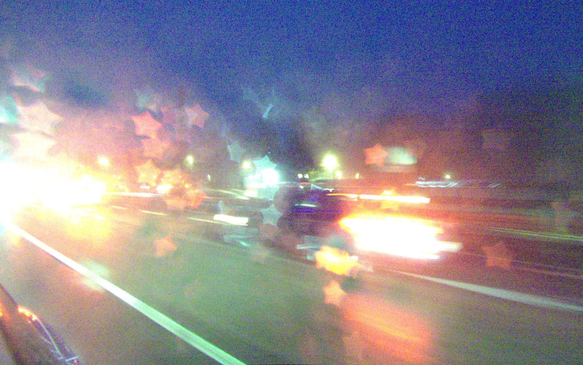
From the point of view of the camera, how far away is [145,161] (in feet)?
225

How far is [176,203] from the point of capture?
2303 cm

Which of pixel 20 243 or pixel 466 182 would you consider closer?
pixel 20 243

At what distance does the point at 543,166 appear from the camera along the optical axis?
763 inches

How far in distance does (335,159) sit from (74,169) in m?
53.1

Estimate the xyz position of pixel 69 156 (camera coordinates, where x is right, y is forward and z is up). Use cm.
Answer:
(-4418, 6150, 492)

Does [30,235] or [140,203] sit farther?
[140,203]

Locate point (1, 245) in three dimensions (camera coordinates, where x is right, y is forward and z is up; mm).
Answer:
(-7405, 7870, -1605)

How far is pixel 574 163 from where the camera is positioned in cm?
2061

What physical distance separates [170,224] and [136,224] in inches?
59.6

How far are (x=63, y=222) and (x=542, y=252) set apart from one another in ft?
54.4

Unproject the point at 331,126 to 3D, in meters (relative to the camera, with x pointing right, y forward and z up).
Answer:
(6.94, 47.14, 8.31)

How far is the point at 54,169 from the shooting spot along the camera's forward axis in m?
70.7

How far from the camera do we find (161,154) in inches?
2479

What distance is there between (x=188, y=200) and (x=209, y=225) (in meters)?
10.5

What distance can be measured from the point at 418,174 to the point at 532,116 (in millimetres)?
8187

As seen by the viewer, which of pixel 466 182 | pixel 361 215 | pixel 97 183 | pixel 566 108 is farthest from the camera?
pixel 466 182

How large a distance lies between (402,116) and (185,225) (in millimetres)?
20491

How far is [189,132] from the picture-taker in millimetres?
27178

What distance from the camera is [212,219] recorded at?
1448 centimetres

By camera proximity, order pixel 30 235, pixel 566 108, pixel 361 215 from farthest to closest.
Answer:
pixel 566 108 → pixel 30 235 → pixel 361 215

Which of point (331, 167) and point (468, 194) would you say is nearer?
point (331, 167)

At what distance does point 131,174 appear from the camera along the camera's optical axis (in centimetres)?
6733
